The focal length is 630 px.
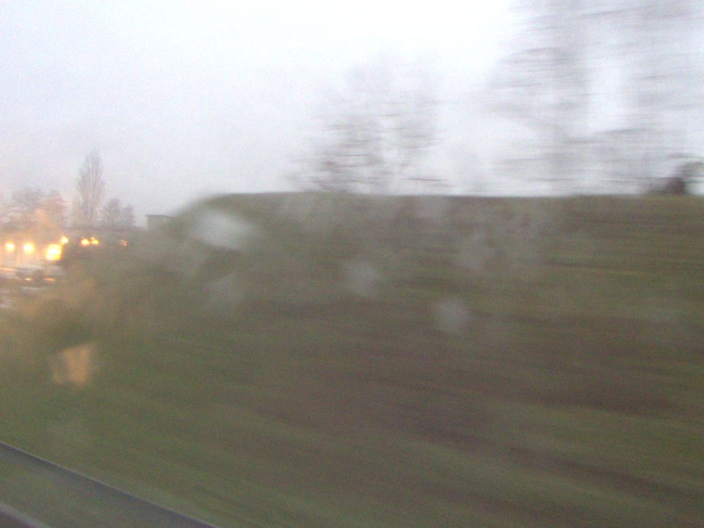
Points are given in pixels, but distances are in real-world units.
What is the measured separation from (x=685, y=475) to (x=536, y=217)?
4.35 metres

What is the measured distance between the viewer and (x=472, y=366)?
19.8 feet

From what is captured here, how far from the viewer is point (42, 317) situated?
10615 millimetres

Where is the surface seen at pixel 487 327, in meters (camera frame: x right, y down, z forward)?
(1.40, 0.63, 6.49)

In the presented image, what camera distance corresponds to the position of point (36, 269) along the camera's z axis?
46505mm

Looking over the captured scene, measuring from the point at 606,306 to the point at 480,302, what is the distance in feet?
4.27

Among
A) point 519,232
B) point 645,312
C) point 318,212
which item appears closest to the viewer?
point 645,312

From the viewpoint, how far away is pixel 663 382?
526 cm

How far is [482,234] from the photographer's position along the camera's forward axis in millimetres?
8236

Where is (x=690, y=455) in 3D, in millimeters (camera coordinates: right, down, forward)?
(2534, 1378, 4552)

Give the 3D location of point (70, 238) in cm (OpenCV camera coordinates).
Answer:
(-1674, -139, 3857)

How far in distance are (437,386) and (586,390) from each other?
1347 millimetres

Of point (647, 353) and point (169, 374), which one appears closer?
point (647, 353)

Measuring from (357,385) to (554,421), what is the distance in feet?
6.64

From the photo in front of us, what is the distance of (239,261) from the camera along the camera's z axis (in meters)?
9.70

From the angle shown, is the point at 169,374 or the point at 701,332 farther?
the point at 169,374

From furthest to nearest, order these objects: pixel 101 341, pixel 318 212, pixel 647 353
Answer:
pixel 318 212 > pixel 101 341 > pixel 647 353

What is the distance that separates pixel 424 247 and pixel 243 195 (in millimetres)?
5975

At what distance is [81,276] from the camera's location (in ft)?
40.5

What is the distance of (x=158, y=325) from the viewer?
28.3ft

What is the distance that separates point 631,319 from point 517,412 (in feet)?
5.19

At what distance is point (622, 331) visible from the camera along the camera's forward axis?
593 centimetres

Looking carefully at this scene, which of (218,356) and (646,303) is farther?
(218,356)
